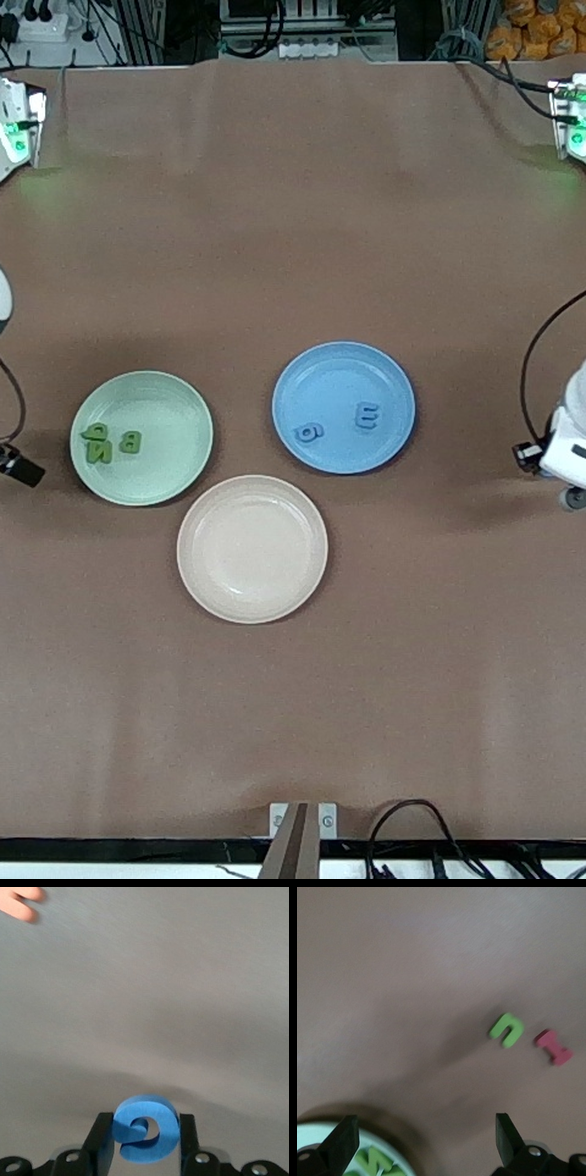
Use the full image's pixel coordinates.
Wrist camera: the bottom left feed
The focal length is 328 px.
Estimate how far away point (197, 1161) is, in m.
0.116
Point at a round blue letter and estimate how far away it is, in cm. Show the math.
Location: (144, 1129)
Edge pixels: (141, 1095), (150, 1163)
Apparent size = √((150 - 141)² + (1163 - 1095)²) = 69 px
Physical size ≈ 3.2 cm
Distance = focal length · physical size / apparent size = 328 · 3.2 / 69 = 15.2 cm
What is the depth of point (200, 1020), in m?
0.180
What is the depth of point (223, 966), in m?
0.175
